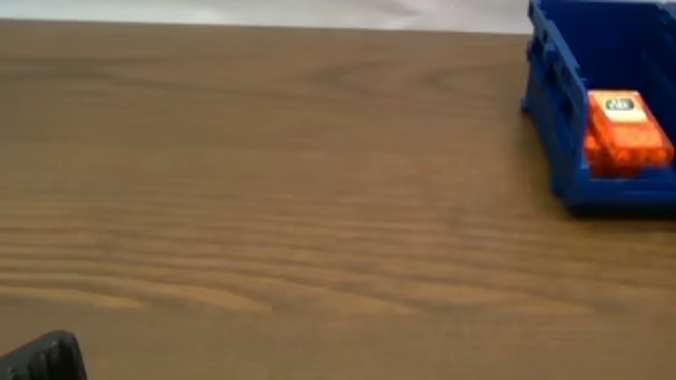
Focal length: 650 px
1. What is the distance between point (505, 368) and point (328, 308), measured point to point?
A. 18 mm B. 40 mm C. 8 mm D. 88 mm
D
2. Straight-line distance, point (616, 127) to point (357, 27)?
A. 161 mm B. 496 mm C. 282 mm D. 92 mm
C
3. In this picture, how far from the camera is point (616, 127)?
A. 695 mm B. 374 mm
B
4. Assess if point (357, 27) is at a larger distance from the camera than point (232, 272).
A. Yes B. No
A
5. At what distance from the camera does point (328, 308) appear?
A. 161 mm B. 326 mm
B
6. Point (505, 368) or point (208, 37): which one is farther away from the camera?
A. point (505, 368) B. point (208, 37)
B
